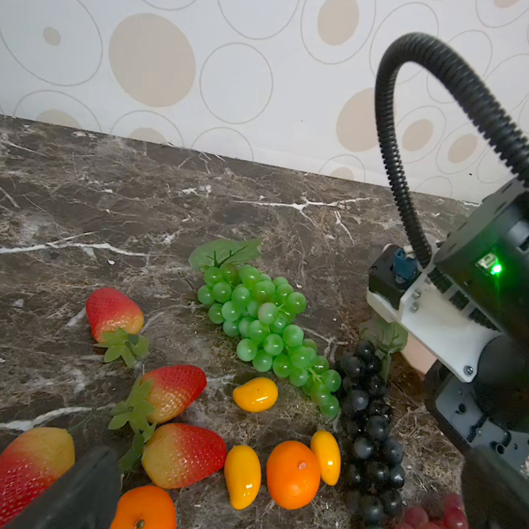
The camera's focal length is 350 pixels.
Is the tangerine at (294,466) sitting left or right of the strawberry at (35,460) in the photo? Right
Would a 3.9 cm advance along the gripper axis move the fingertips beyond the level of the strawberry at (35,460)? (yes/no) No
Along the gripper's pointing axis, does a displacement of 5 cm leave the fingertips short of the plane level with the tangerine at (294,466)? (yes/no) Yes
